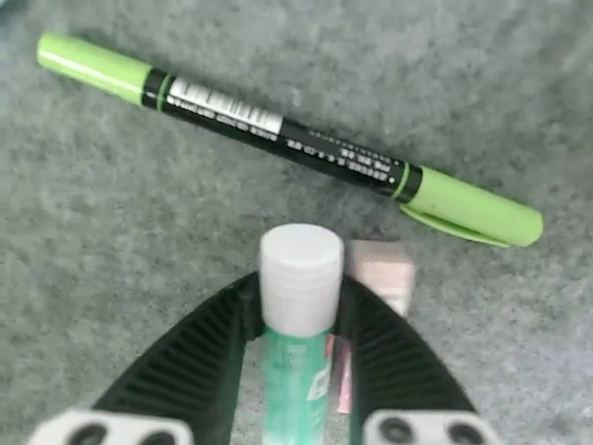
Which of pixel x=542, y=284 or the marker @ x=278, y=130 is the shorter distance from the camera? Answer in a sentence. Between pixel x=542, y=284 and the marker @ x=278, y=130, the lens is nearest to the marker @ x=278, y=130.
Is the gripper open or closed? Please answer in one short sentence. The gripper is closed around an object.
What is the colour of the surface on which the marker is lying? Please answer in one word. Grey
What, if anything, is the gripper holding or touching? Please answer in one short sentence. The gripper is holding a cylindrical object with a white top and a teal-green body.
dist the marker @ x=278, y=130 to the spot @ x=379, y=268? Answer in a sentence. The distance separating the marker @ x=278, y=130 and the spot @ x=379, y=268 is roughly 51 mm.
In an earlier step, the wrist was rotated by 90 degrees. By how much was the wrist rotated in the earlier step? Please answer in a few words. 90 degrees
